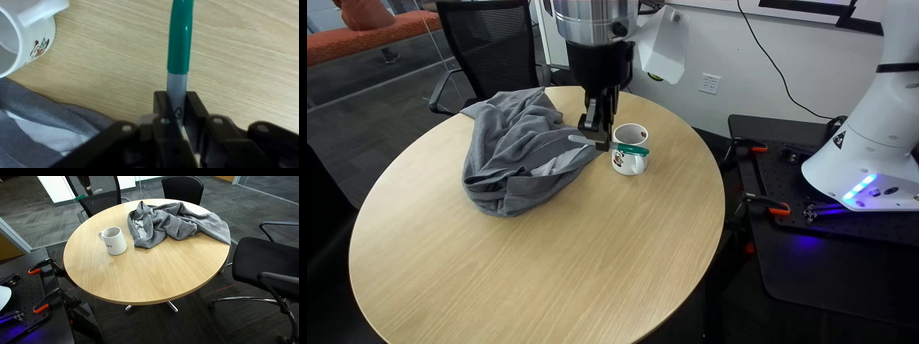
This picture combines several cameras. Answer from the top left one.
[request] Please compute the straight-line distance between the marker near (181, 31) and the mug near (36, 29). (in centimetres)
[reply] 20.2cm
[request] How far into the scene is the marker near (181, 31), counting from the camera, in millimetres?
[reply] 153mm
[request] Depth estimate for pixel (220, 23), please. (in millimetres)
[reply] 367mm
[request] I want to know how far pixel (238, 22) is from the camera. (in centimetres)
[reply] 36.7cm
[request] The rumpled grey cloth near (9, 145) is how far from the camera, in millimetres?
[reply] 400mm
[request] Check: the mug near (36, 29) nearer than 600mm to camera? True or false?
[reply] true
